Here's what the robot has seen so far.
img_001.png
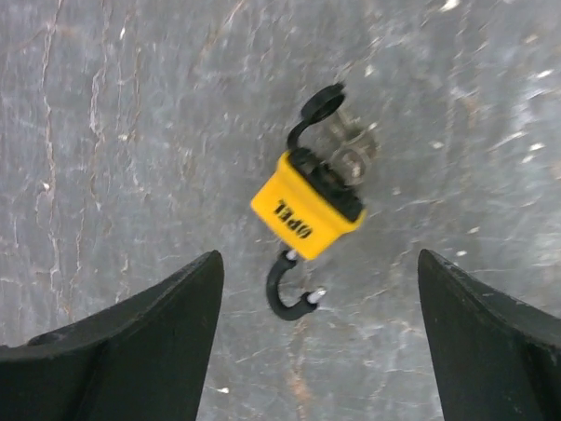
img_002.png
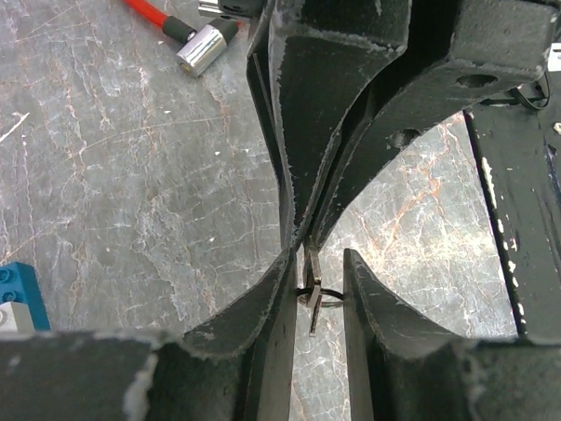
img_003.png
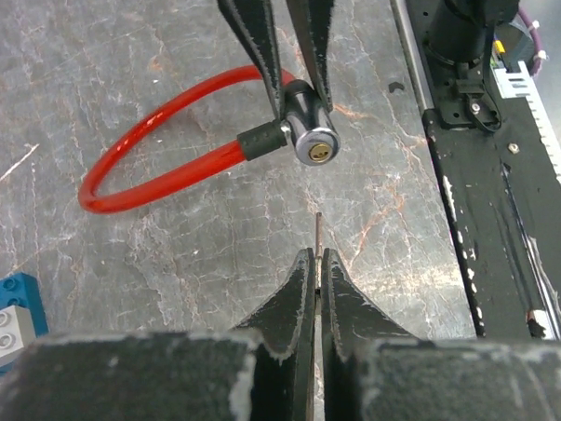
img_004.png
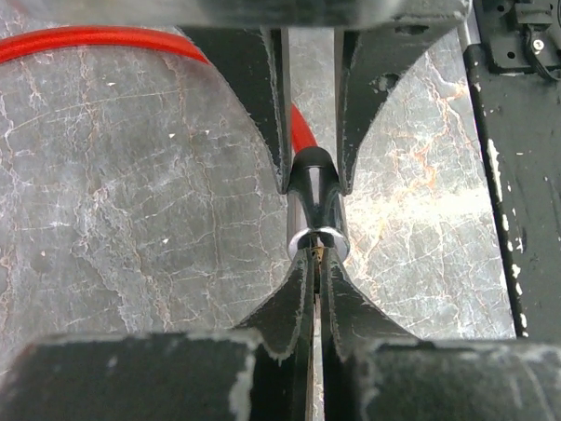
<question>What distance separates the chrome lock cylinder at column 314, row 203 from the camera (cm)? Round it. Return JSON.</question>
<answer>{"result_cm": 16}</answer>
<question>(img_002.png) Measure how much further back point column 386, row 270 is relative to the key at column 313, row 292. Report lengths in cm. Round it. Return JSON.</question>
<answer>{"result_cm": 16}</answer>
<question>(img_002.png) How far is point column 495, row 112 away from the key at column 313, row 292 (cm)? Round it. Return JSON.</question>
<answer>{"result_cm": 30}</answer>
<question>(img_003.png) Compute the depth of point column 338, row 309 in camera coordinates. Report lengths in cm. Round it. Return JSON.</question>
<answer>{"result_cm": 9}</answer>
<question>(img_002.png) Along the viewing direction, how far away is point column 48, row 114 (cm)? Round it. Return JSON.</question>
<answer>{"result_cm": 35}</answer>
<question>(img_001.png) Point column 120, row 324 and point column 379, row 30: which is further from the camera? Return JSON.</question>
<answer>{"result": "point column 379, row 30"}</answer>
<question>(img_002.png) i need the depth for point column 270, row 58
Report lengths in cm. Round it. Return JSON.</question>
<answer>{"result_cm": 8}</answer>
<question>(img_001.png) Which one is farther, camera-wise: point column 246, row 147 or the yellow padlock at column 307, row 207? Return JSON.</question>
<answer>{"result": "point column 246, row 147"}</answer>
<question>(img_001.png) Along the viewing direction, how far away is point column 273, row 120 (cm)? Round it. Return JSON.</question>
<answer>{"result_cm": 22}</answer>
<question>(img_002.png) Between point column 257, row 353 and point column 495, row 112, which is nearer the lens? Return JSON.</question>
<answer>{"result": "point column 257, row 353"}</answer>
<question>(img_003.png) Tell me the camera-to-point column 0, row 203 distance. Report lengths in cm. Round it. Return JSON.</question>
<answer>{"result_cm": 37}</answer>
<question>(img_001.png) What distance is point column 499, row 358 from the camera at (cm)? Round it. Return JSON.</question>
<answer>{"result_cm": 8}</answer>
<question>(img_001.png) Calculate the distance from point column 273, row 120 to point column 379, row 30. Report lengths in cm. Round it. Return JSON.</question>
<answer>{"result_cm": 7}</answer>
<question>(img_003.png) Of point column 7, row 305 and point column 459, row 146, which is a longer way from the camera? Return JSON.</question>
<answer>{"result": "point column 459, row 146"}</answer>
